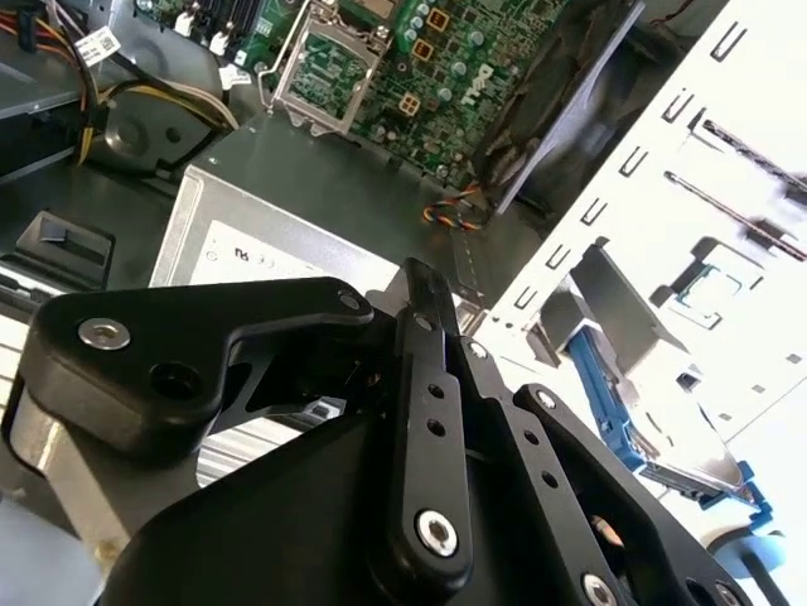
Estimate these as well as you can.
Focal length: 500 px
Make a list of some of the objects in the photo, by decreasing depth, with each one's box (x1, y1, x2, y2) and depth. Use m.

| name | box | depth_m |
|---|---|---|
| green motherboard | [229, 0, 566, 189] | 0.307 |
| black computer fan | [473, 0, 681, 231] | 0.179 |

